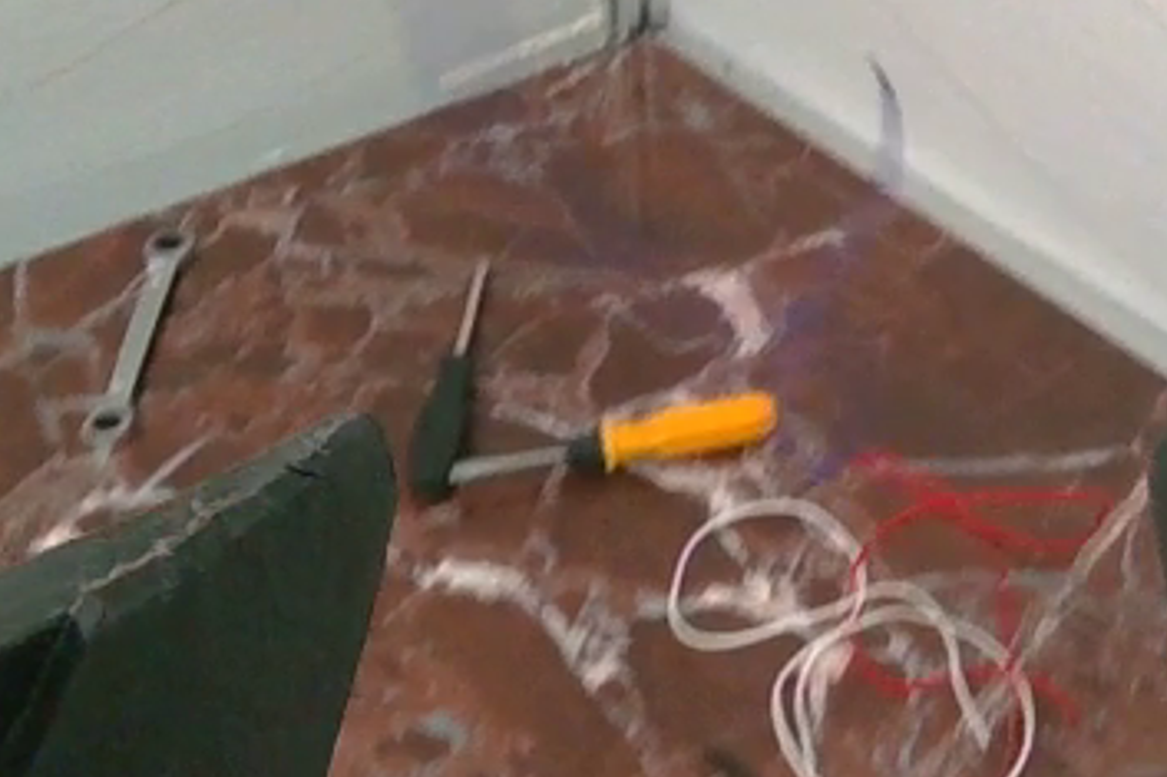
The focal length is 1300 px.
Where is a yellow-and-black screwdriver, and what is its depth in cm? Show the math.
Location: (738, 421)
Opposite edges: (450, 475), (775, 414)
Size in the image = √((775 − 450)² + (475 − 414)²) = 331 px
True size ≈ 13.0 cm
Distance from the camera = focal length × true size ÷ size in the image = 1300 × 13.0 ÷ 331 = 51.1 cm
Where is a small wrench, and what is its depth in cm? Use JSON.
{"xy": [114, 408], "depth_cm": 53.5}
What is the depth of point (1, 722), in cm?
7.7
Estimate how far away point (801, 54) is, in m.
0.749
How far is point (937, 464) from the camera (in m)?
0.530
